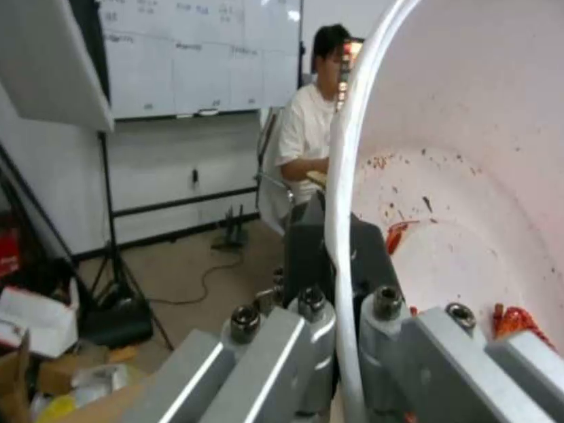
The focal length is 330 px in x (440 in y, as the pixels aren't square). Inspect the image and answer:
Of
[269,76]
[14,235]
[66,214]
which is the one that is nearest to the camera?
[14,235]

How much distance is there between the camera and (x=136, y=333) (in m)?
1.873

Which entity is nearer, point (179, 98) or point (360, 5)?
point (179, 98)

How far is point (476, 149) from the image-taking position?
0.751ft

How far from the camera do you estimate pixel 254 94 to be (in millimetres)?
2968

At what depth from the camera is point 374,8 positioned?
3.502 metres

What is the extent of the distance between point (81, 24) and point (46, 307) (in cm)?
94.9

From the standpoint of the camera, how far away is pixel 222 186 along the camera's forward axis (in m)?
3.141

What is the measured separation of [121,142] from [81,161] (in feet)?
0.955

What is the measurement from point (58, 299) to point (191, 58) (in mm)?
1559

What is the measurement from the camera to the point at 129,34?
233.9 centimetres

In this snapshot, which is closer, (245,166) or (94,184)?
(94,184)

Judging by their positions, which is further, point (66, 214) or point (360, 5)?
point (360, 5)

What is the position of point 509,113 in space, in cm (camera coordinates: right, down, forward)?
(15.3, -5.0, 21.6)

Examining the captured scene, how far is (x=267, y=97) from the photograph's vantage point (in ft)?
10.035

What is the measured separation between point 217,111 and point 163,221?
0.851m

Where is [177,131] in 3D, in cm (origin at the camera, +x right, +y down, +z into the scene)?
(-86.4, -49.8, 278.4)

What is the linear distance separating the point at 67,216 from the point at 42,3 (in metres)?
1.688

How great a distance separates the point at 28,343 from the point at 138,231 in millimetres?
1459

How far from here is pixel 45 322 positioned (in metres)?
1.506

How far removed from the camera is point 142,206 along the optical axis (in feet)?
9.154

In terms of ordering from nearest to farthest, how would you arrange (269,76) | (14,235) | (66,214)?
(14,235) < (66,214) < (269,76)

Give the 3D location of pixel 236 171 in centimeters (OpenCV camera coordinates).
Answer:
(-43.1, -28.7, 318.1)
